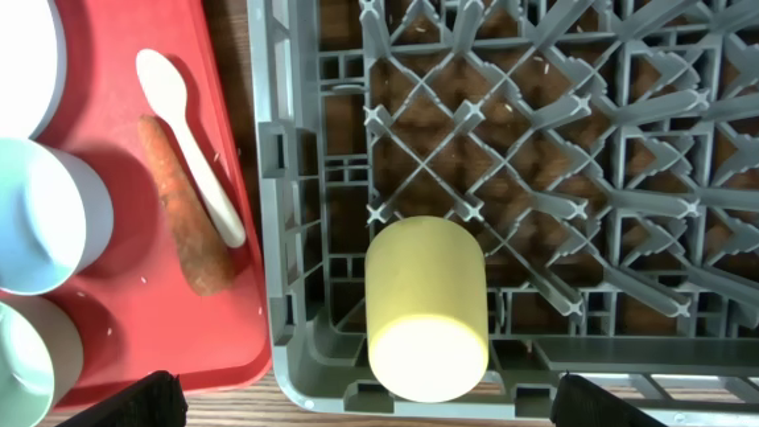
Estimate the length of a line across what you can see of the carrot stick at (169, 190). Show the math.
Actual span ≈ 13.8 cm
Edges: (138, 128), (219, 290)
Span in the image = √((219 - 138)² + (290 - 128)²) = 181 px
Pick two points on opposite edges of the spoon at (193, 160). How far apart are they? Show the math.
Actual span ≈ 15.7 cm
Edges: (148, 50), (229, 246)
Span in the image = √((229 - 148)² + (246 - 50)²) = 212 px
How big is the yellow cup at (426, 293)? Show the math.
Actual span ≈ 9.2 cm
Edges: (424, 217), (429, 400)
Span in the image = √((429 - 424)² + (400 - 217)²) = 183 px
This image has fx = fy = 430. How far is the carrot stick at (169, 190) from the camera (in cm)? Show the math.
Depth = focal length · actual span / span in the image = 430 · 13.8 / 181 = 32.8 cm
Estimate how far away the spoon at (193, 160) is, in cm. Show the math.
Depth = focal length · actual span / span in the image = 430 · 15.7 / 212 = 31.8 cm
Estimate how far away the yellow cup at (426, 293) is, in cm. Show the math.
Depth = focal length · actual span / span in the image = 430 · 9.2 / 183 = 21.6 cm
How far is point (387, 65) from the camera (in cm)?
29.8
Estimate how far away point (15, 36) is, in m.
0.33
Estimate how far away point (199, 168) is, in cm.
32.1
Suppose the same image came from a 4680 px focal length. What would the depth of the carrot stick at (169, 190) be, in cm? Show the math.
Depth = focal length · actual span / span in the image = 4680 · 13.8 / 181 = 356.8 cm
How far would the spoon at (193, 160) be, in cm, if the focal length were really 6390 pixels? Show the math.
Depth = focal length · actual span / span in the image = 6390 · 15.7 / 212 = 473.2 cm
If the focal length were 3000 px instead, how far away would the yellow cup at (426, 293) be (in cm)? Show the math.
Depth = focal length · actual span / span in the image = 3000 · 9.2 / 183 = 150.8 cm
